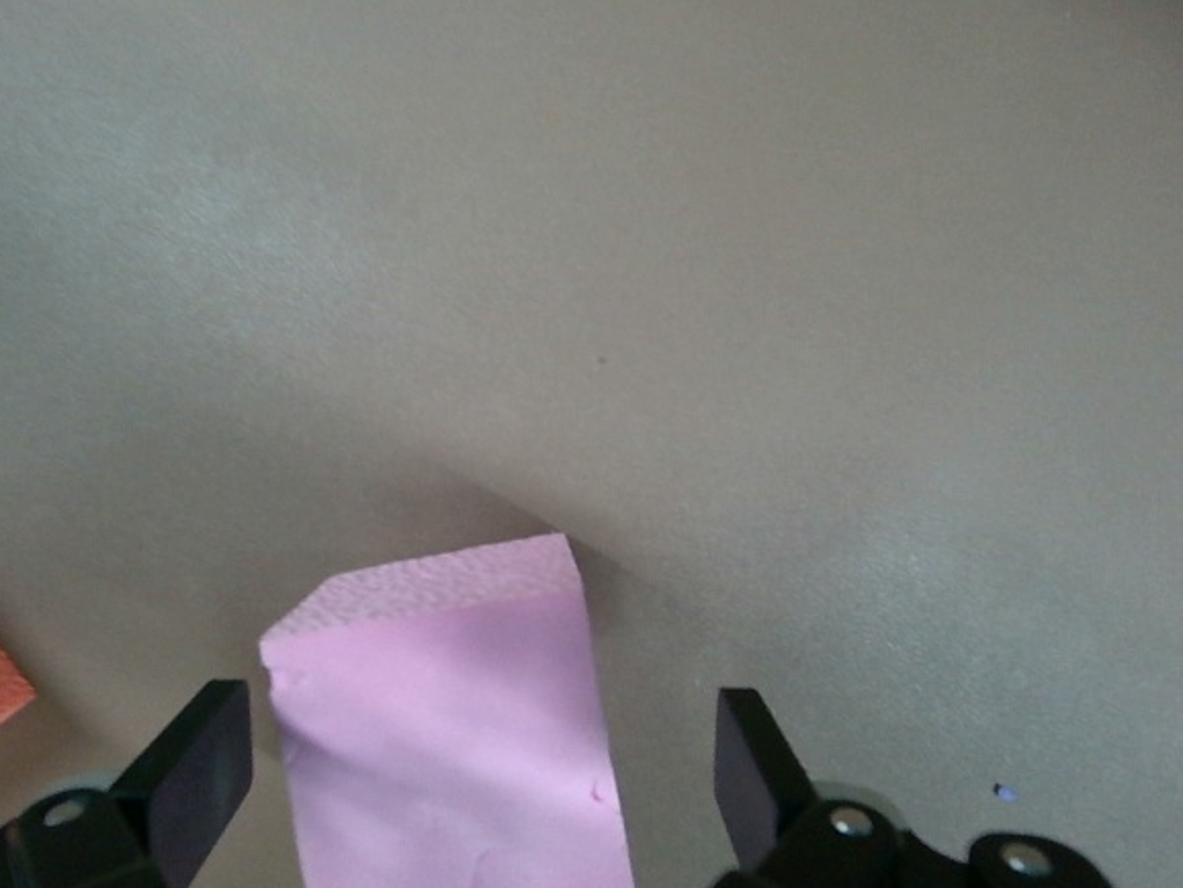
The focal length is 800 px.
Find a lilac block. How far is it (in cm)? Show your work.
Location: (439, 704)
Edge pixels: (288, 775), (602, 719)
Apparent span = √((602 - 288)² + (775 - 719)²) = 319 px
Actual span ≈ 5.8 cm
Depth = focal length · actual span / apparent span = 800 · 5.8 / 319 = 14.5 cm
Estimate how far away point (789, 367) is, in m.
0.203
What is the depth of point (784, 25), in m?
0.200
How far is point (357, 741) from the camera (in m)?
0.144
